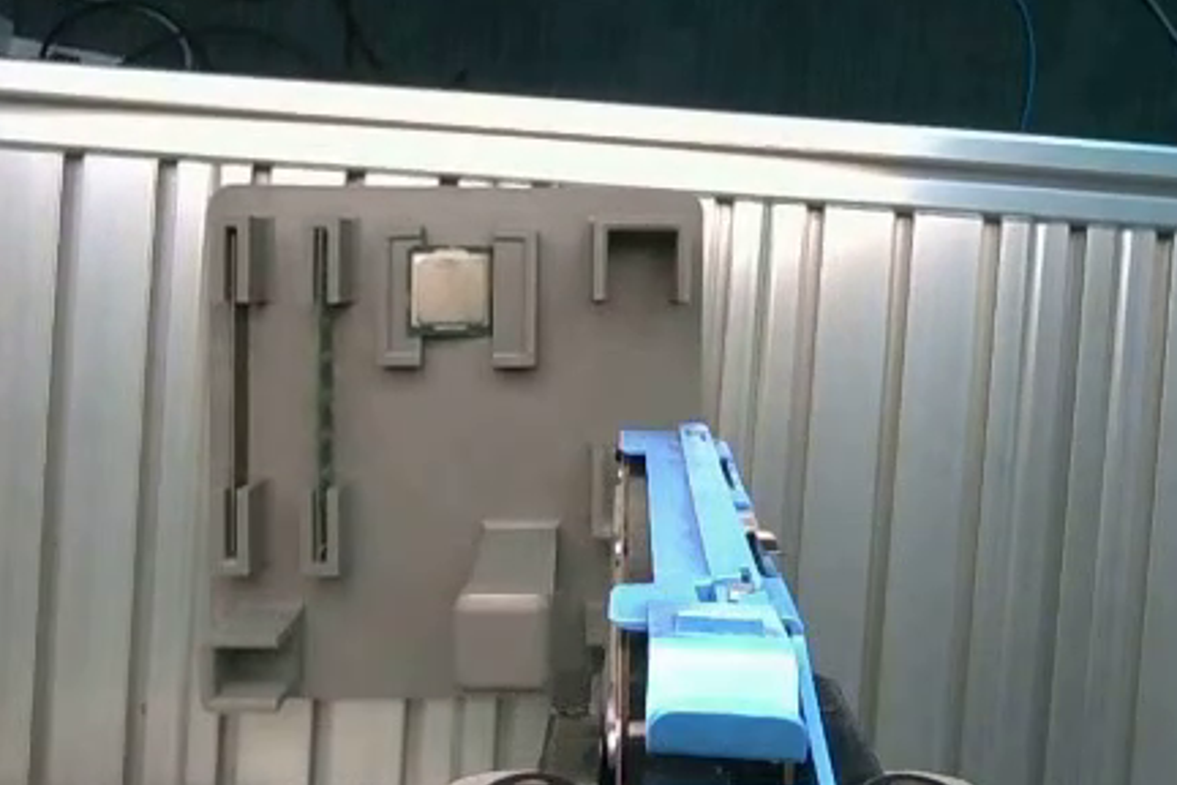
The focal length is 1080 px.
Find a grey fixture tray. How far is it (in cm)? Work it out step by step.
Location: (437, 355)
Opposite edges: (451, 689), (455, 188)
Size in pixels = √((455 - 451)² + (689 - 188)²) = 501 px
Actual size ≈ 21.2 cm
Distance from the camera = focal length · actual size / size in pixels = 1080 · 21.2 / 501 = 45.7 cm
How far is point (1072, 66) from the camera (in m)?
1.284
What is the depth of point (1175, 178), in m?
0.472
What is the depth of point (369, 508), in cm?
45.1
